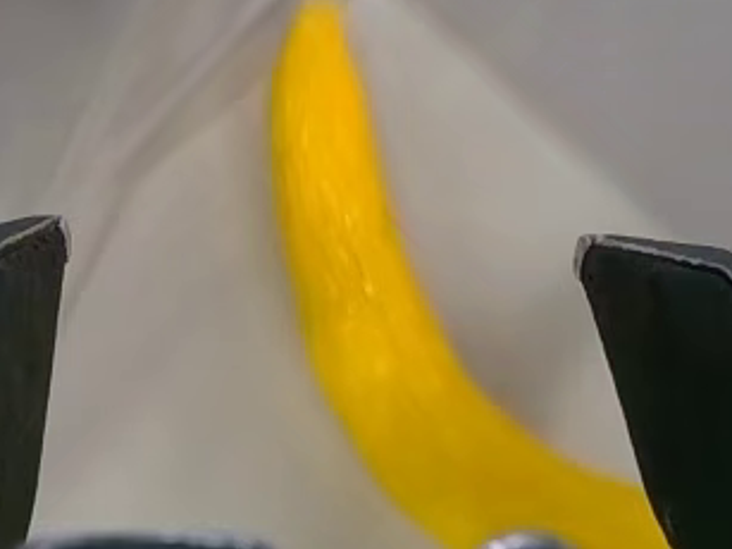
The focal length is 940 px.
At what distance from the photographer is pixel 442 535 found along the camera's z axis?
19.4 cm

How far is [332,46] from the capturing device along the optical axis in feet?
0.700

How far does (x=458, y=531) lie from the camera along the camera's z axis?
0.629ft

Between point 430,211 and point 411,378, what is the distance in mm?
44

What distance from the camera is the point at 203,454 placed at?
182 millimetres

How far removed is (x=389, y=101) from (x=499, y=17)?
0.147 feet

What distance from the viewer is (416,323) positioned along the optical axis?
19.4 centimetres

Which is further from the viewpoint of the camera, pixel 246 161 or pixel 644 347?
pixel 246 161

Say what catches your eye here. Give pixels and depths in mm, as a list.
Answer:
- banana [401,332]: 193 mm

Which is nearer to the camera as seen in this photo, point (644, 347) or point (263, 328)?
point (644, 347)

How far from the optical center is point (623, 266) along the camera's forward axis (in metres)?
0.098

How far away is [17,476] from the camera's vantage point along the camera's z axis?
7.8 cm

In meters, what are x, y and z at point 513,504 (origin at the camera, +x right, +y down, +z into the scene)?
(0.027, 0.043, 0.186)

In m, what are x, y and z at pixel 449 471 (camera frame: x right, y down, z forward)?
(0.016, 0.038, 0.189)

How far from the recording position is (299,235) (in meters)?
0.198

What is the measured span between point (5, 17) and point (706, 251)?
0.485 feet

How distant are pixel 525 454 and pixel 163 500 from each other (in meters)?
0.070
